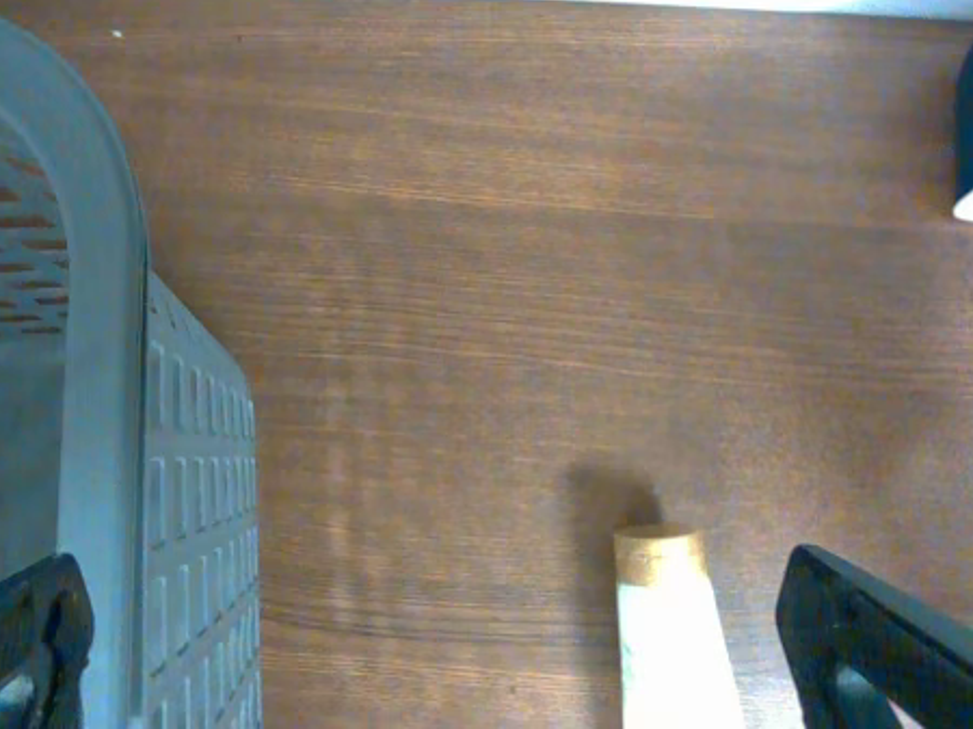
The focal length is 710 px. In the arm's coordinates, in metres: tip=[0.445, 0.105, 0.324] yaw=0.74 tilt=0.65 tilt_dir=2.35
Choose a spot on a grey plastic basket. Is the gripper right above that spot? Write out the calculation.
Grey plastic basket: at (1, 407)
Spot straight below the gripper: (450, 504)
Gap right in the picture ≈ -0.279 m
Gap up in the picture ≈ 0.054 m
Picture right, in the arm's axes = (cos(yaw), sin(yaw)) = (cos(0.74), sin(0.74)) = (0.738, 0.674)
Picture up, in the arm's axes = (-sin(yaw), cos(yaw)) = (-0.674, 0.738)
Move = gap right × picture right + gap up × picture up = -0.279 × (0.738, 0.674) + 0.054 × (-0.674, 0.738) = (-0.242, -0.148) m
Goal = tip + move = (0.445, 0.105) + (-0.242, -0.148) = (0.203, -0.043) m
Length of the move = √((-0.242)² + (-0.148)²) = 0.284 m
Lined up (within 0.02 m)? 0.284 ≥ 0.02, so no
